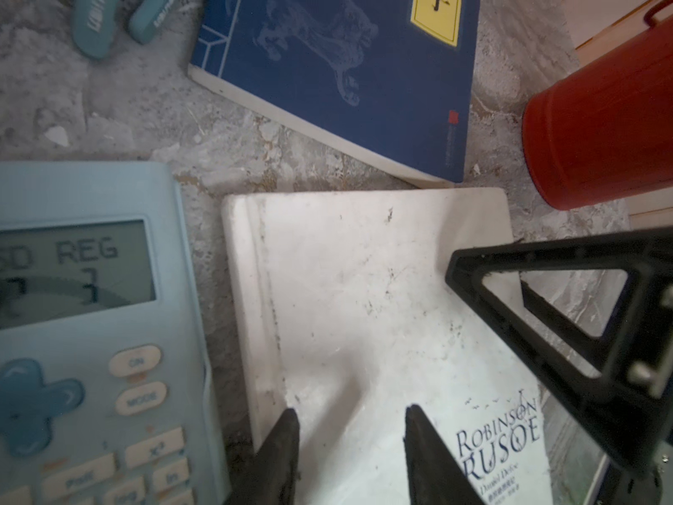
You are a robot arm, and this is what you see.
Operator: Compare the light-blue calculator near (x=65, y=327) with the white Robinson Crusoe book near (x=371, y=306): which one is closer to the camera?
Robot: light-blue calculator
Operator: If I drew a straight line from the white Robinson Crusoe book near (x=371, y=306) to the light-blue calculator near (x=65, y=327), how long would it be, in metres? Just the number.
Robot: 0.093
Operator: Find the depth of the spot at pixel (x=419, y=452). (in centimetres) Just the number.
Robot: 7.3
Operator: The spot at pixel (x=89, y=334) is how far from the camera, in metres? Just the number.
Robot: 0.080
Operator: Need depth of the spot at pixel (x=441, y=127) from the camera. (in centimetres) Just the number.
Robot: 14.8
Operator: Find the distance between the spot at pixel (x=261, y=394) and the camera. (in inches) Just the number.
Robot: 3.7
